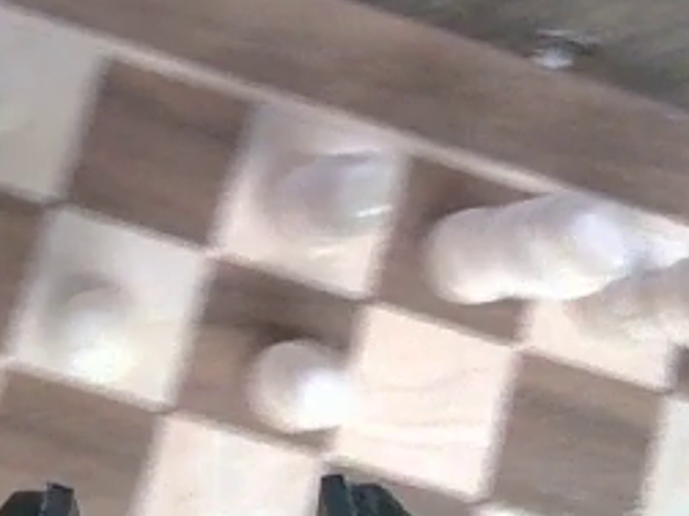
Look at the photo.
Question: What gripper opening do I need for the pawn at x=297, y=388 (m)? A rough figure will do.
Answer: About 0.02 m

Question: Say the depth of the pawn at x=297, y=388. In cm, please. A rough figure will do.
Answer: About 20 cm

